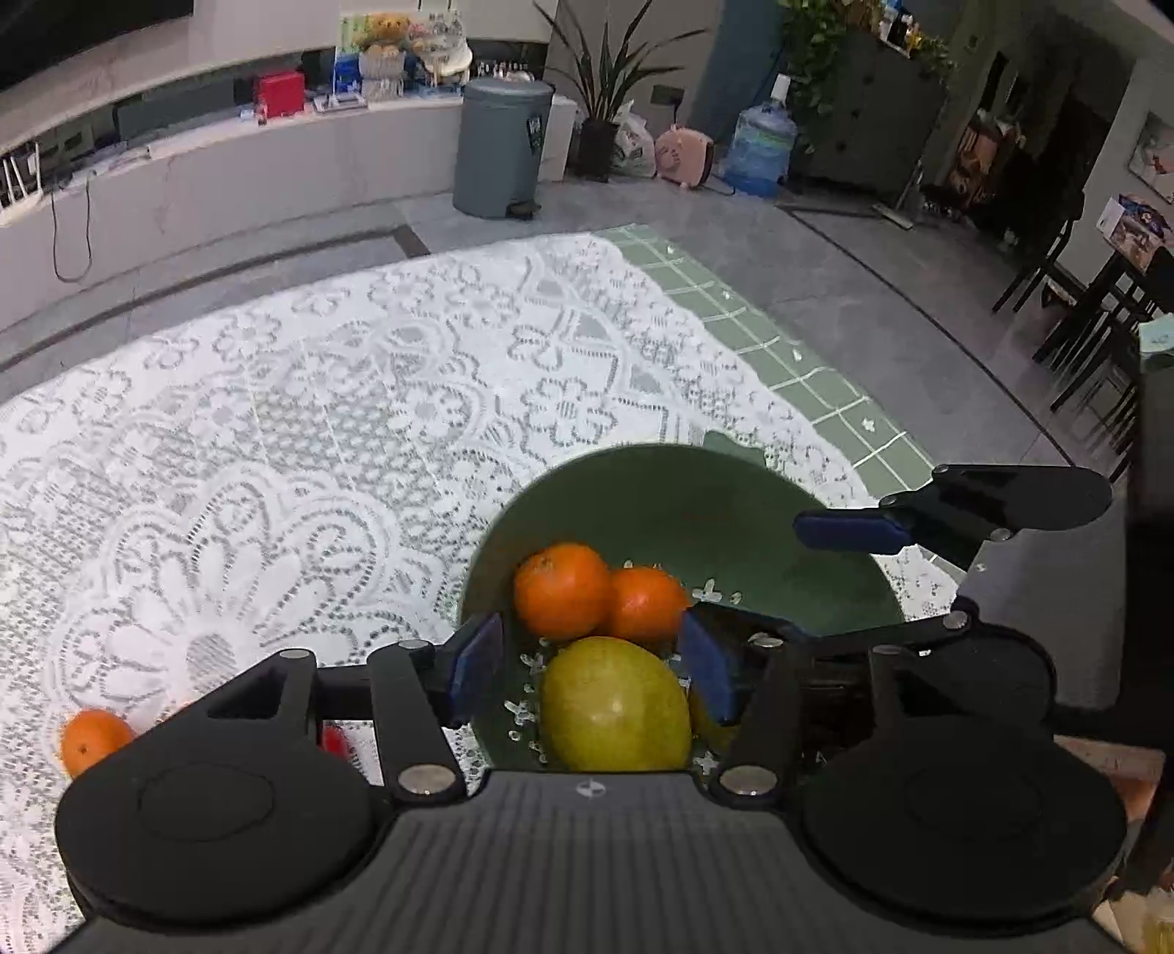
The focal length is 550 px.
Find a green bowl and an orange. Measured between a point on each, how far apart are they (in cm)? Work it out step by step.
Green bowl: pixel (706, 511), depth ≈ 27.6 cm
Orange: pixel (564, 584), depth ≈ 21.2 cm
Difference across the image ≈ 7.4 cm
Depth difference = 27.6 - 21.2 = 6.4 cm
Distance = sqrt(difference across the image^2 + depth difference^2) = sqrt(7.4^2 + 6.4^2) = 9.8 cm
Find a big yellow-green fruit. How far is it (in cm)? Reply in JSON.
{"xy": [613, 704], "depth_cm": 19.5}
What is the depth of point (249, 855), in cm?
4.0
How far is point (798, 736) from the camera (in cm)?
7.0
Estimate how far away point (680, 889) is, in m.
0.044
